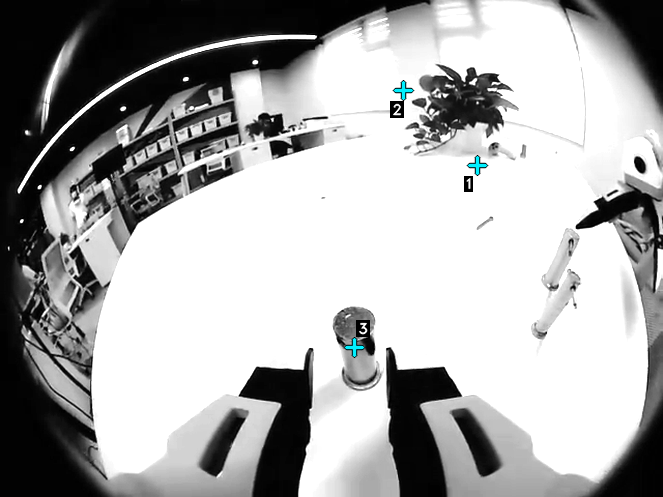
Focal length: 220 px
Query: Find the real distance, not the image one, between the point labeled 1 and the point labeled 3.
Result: It comes to 26.0 inches.
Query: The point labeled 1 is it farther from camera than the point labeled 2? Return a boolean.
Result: False
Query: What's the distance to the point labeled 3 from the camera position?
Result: Approximately 3.6 inches.
